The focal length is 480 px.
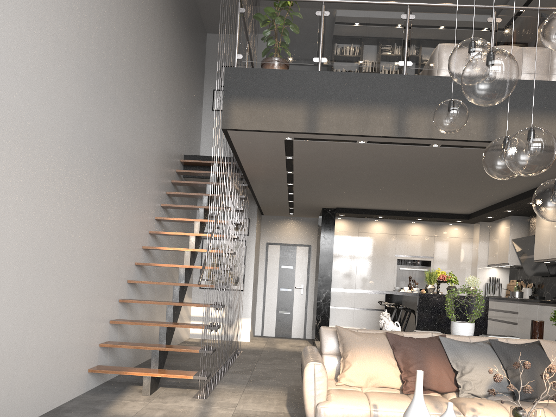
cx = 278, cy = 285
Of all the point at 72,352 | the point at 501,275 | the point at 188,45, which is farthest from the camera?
the point at 501,275

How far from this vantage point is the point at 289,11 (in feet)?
15.4

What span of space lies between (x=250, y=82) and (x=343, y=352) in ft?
8.97

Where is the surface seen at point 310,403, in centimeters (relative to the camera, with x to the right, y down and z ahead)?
(23, 84, 340)

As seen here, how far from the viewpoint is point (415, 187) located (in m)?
6.76

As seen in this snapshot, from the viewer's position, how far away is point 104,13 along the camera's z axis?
4581 millimetres

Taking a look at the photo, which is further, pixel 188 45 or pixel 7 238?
pixel 188 45

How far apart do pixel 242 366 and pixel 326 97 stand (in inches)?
143

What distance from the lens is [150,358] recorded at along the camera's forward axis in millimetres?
6733

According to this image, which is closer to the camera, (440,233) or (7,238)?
(7,238)

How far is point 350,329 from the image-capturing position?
13.8 feet

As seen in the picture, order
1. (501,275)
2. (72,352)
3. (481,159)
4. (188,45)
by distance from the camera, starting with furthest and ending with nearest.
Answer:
1. (501,275)
2. (188,45)
3. (481,159)
4. (72,352)

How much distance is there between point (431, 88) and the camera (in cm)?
456

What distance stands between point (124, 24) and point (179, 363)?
4.13 meters

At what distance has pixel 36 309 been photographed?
367 cm

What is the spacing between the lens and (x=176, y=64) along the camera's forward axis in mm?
7231

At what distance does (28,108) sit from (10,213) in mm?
789

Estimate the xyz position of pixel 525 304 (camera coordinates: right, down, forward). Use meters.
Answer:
(3.65, 0.27, 6.99)

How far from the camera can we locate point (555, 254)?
6596mm

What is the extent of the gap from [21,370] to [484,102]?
136 inches

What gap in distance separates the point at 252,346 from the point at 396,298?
2.71m

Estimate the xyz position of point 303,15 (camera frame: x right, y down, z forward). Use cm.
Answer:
(25, -266, 468)

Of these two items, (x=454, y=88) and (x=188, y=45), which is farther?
(x=188, y=45)
